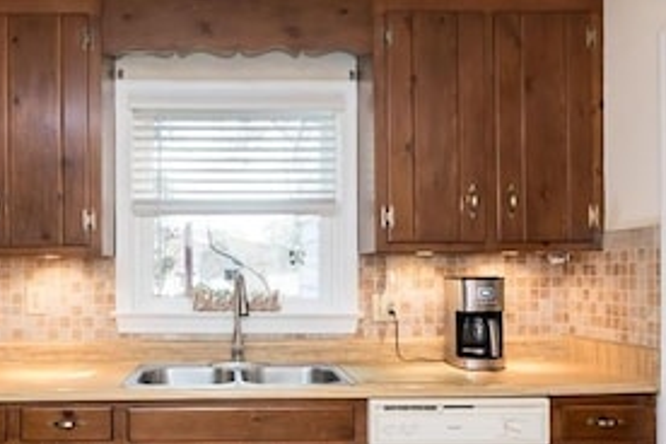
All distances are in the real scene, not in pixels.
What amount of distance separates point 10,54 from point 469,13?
1.78 meters

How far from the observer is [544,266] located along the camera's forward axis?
3688mm

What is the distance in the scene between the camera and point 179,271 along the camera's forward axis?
11.4 feet

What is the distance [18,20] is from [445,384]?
6.90ft

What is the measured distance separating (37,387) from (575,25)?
2.45 m

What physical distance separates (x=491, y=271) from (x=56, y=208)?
5.99ft

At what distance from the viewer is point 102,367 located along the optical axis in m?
3.27

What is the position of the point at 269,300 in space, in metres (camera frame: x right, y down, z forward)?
(-0.28, 0.34, 3.50)

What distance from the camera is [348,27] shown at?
3.36m

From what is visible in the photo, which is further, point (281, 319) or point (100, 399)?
point (281, 319)

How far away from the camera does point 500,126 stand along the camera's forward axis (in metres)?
3.39

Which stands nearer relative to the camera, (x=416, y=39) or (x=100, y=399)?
(x=100, y=399)

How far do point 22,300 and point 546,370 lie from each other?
2149 mm

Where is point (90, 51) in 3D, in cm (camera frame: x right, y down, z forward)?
(-94, -65, 320)

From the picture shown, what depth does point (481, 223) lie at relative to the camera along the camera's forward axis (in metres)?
3.35

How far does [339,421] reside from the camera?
9.33 ft

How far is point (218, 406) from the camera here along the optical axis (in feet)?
9.14

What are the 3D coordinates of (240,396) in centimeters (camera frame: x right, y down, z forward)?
(-32, 60, 280)

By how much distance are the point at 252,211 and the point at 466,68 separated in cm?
101

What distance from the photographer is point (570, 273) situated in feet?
12.0

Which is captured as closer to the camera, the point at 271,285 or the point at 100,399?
the point at 100,399
